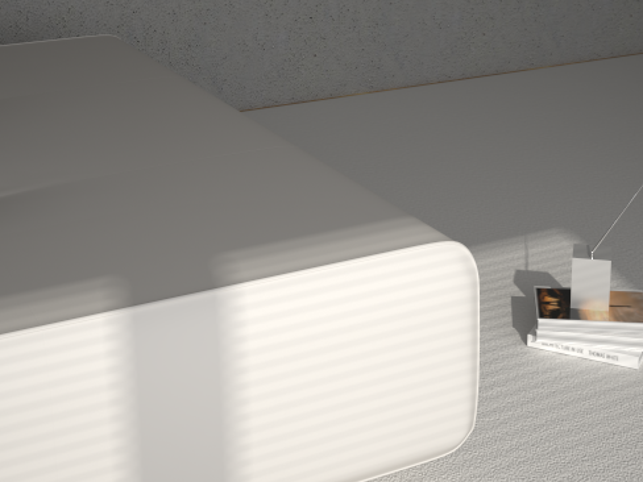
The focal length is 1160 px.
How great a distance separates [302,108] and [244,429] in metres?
3.01

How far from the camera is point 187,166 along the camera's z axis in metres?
2.54

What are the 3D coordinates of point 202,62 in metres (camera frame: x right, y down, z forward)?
(-0.49, -0.73, 4.74)

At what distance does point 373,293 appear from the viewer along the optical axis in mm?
2057

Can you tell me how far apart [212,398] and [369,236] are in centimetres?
42

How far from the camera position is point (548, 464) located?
7.89ft

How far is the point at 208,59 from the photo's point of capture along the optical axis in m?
4.75

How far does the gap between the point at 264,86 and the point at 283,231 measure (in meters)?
2.80

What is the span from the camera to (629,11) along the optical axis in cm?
567

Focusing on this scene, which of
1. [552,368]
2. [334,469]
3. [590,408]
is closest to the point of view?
[334,469]

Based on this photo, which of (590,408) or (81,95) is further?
(81,95)

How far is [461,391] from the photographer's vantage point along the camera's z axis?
2214 millimetres

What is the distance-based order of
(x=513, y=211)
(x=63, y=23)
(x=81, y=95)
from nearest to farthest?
(x=81, y=95) → (x=513, y=211) → (x=63, y=23)

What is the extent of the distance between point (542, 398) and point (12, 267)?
1226 mm

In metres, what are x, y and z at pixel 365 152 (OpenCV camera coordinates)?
(0.16, -0.33, 4.33)

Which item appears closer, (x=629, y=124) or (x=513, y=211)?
(x=513, y=211)

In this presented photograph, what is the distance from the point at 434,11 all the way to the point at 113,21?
148 centimetres

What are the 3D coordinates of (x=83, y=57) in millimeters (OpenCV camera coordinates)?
(-735, -566, 3557)

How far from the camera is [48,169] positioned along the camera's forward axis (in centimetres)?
255

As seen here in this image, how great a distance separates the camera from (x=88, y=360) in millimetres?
1850

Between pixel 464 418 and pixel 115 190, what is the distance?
832 mm

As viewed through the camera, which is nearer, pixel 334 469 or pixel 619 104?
pixel 334 469

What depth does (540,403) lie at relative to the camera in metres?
2.62
